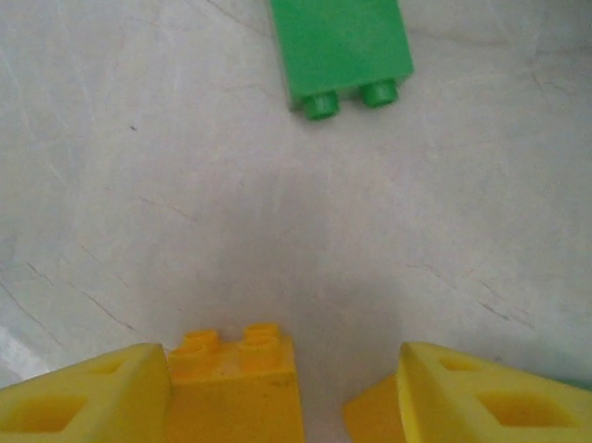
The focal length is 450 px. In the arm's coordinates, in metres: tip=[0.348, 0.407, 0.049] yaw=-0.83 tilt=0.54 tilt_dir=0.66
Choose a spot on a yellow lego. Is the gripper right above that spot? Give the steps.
Yellow lego: at (234, 419)
Spot straight below the gripper: (280, 366)
Error right in the image ≈ -0.009 m
Error up in the image ≈ -0.010 m
Image right, in the arm's axes = (cos(yaw), sin(yaw)) = (cos(-0.83), sin(-0.83)) = (0.675, -0.738)
Image up, in the arm's axes = (-sin(yaw), cos(yaw)) = (0.738, 0.675)
Move = error right × image right + error up × image up = -0.009 × (0.675, -0.738) + (-0.010) × (0.738, 0.675) = (-0.013, 0.000) m
Target = tip + move = (0.348, 0.407) + (-0.013, 0.000) = (0.335, 0.407) m
Distance to move = √((-0.013)² + 0.000²) = 0.013 m
Lined up (within 0.02 m)? 0.013 < 0.02, so yes
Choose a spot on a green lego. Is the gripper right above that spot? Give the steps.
Green lego: at (339, 23)
Spot straight below the gripper: (280, 366)
Error right in the image ≈ 0.017 m
Error up in the image ≈ 0.079 m
Image right, in the arm's axes = (cos(yaw), sin(yaw)) = (cos(-0.83), sin(-0.83)) = (0.675, -0.738)
Image up, in the arm's axes = (-sin(yaw), cos(yaw)) = (0.738, 0.675)
Move = error right × image right + error up × image up = 0.017 × (0.675, -0.738) + 0.079 × (0.738, 0.675) = (0.070, 0.041) m
Target = tip + move = (0.348, 0.407) + (0.070, 0.041) = (0.418, 0.448) m
Distance to move = √(0.070² + 0.041²) = 0.081 m
Lined up (within 0.02 m)? 0.081 ≥ 0.02, so no
